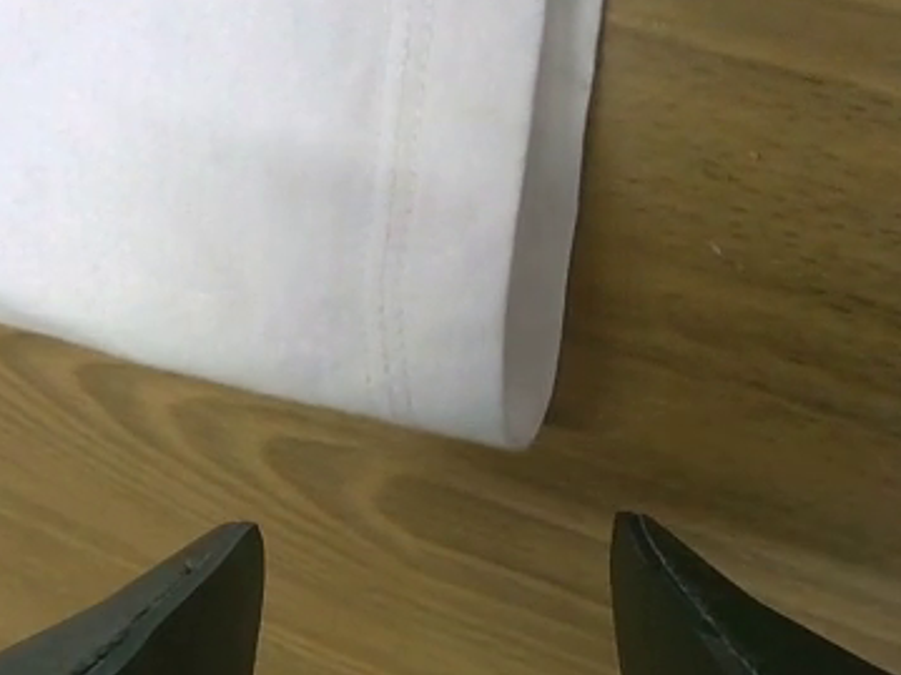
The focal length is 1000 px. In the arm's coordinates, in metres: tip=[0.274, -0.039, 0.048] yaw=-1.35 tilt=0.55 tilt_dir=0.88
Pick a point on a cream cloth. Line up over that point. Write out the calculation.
Cream cloth: at (204, 89)
Spot straight below the gripper: (490, 462)
Gap right in the image ≈ -0.043 m
Gap up in the image ≈ 0.061 m
Image right, in the arm's axes = (cos(yaw), sin(yaw)) = (cos(-1.35), sin(-1.35)) = (0.219, -0.976)
Image up, in the arm's axes = (-sin(yaw), cos(yaw)) = (0.976, 0.219)
Move = gap right × image right + gap up × image up = -0.043 × (0.219, -0.976) + 0.061 × (0.976, 0.219) = (0.050, 0.055) m
Target = tip + move = (0.274, -0.039) + (0.050, 0.055) = (0.324, 0.016) m
Distance to move = √(0.050² + 0.055²) = 0.074 m
Lined up before the move (within 0.02 m)? 0.074 ≥ 0.02, so no
